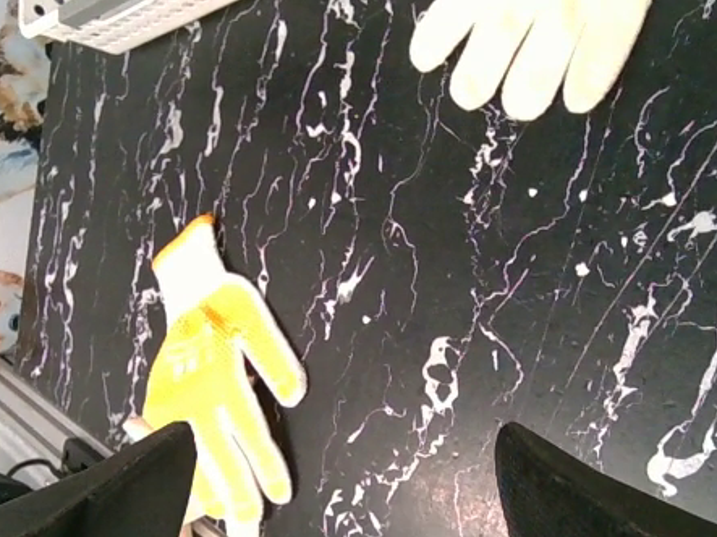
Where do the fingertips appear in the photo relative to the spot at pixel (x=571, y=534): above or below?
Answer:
In the photo, the fingertips are above the spot at pixel (x=571, y=534).
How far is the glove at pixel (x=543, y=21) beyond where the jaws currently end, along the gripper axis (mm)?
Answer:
About 250 mm.
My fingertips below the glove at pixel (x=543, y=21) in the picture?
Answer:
Yes.
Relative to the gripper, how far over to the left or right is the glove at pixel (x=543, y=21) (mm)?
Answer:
It comes to 96 mm to the right.
